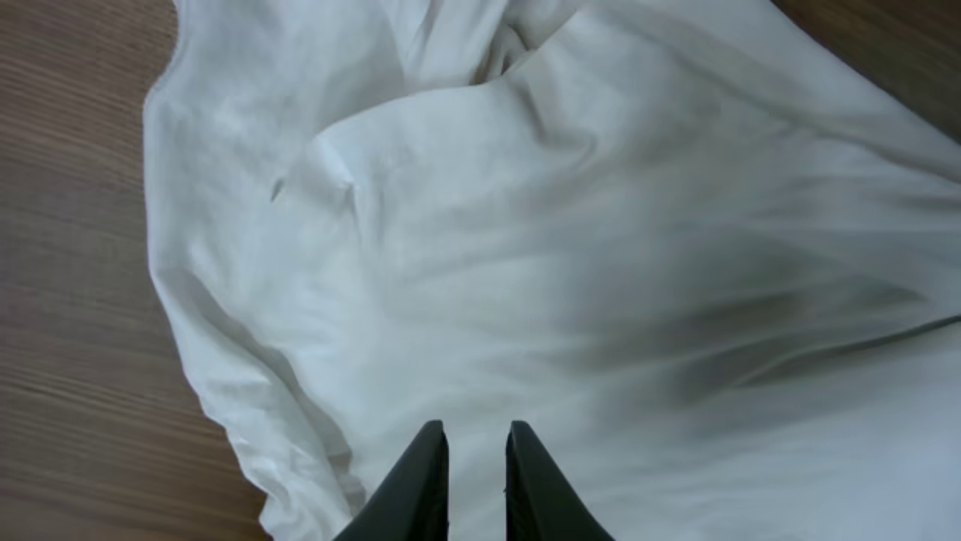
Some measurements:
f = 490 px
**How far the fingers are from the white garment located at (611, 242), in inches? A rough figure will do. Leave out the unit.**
6

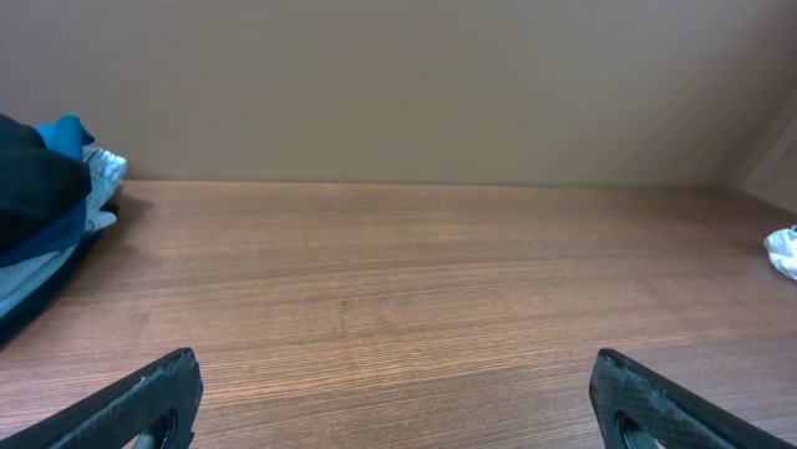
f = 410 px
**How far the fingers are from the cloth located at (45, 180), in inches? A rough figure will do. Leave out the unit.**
15

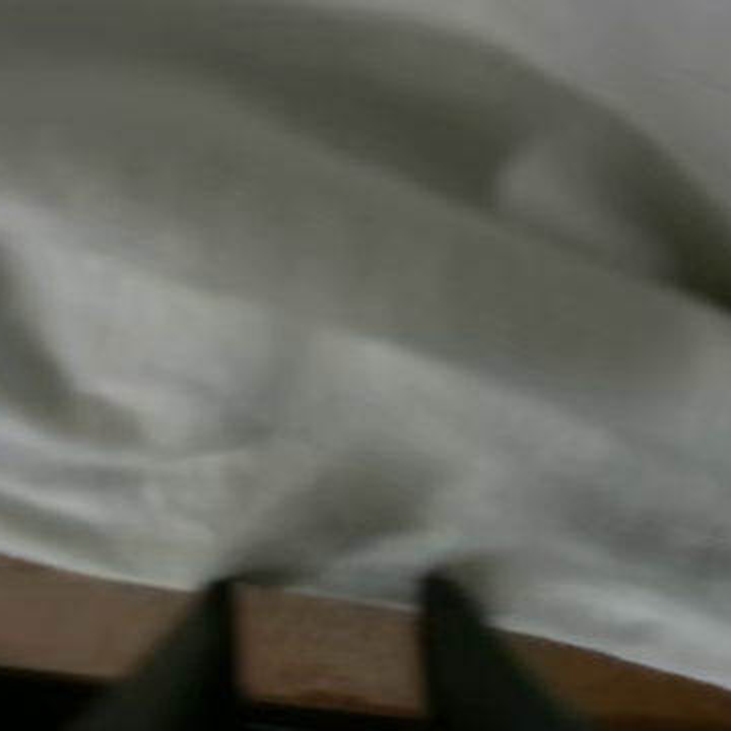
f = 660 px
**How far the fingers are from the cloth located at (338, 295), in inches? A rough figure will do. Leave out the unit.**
2

